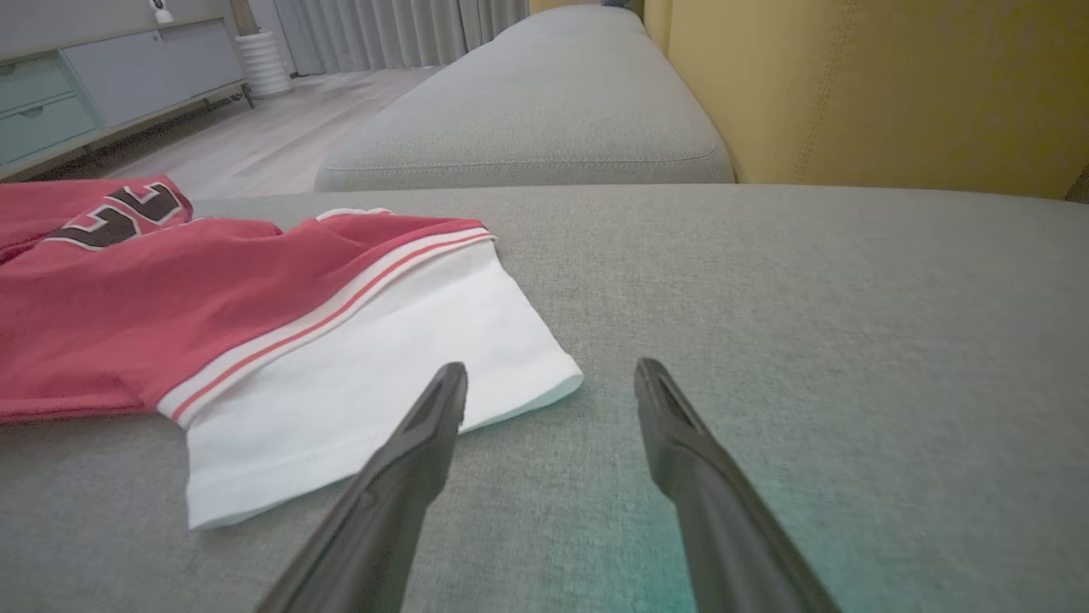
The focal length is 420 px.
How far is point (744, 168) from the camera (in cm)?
52.0
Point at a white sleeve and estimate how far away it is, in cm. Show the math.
Position in the image: (366, 374)
Endpoints: (186, 446), (537, 314)
Apparent span = √((537 - 186)² + (446 - 314)²) = 375 px
Real span ≈ 13.7 cm
Depth = focal length · real span / apparent span = 420 · 13.7 / 375 = 15.3 cm
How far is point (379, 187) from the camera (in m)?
0.524
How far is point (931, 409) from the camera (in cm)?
14.1
